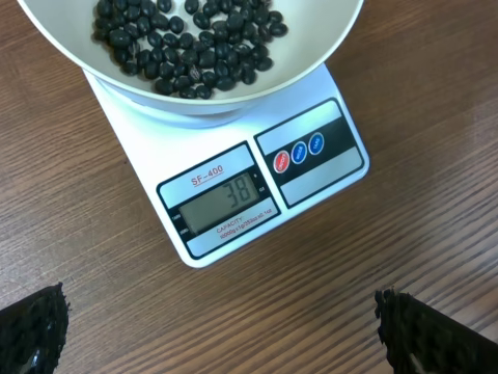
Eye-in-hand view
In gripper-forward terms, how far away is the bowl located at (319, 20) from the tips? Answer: 137 mm
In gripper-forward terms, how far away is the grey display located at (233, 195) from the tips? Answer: 129 mm
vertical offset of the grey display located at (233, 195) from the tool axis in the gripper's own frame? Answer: Down by 32 mm
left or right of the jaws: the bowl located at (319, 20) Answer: Right
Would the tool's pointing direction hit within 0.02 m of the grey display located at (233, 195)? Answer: No
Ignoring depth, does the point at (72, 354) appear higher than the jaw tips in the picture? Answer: No
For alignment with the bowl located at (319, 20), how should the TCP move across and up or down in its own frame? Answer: Right by 49 mm; up by 74 mm
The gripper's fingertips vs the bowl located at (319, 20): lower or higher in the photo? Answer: Lower
